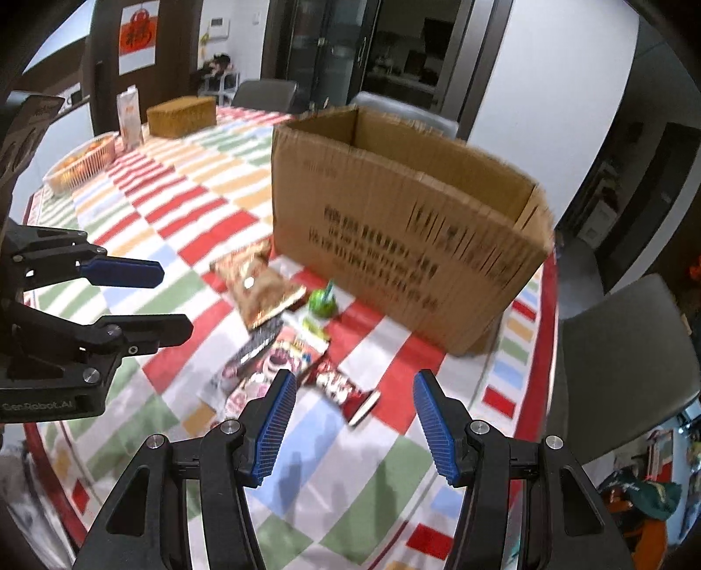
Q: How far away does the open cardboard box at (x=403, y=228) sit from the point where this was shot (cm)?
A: 19 cm
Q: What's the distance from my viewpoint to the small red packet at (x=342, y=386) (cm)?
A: 20 cm
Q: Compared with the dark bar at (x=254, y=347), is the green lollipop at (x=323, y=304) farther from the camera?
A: yes
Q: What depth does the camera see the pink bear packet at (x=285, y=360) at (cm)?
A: 20 cm
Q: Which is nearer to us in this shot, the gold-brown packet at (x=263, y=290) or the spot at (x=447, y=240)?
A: the spot at (x=447, y=240)
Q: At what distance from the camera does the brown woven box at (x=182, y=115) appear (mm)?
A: 494 mm
